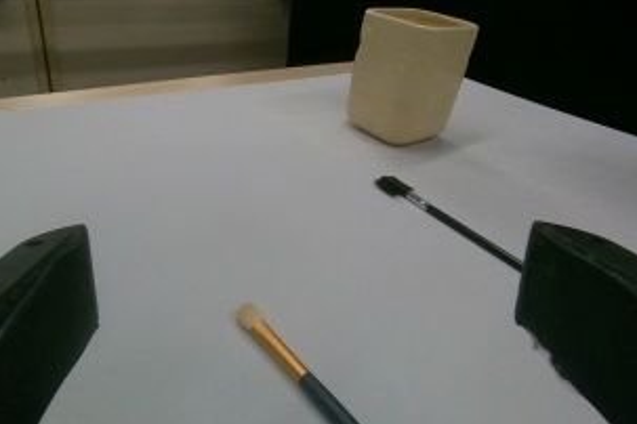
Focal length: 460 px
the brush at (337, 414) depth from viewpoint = 7.4in
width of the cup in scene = 3.8in
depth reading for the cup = 15.0in
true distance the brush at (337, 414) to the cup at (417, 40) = 12.4in
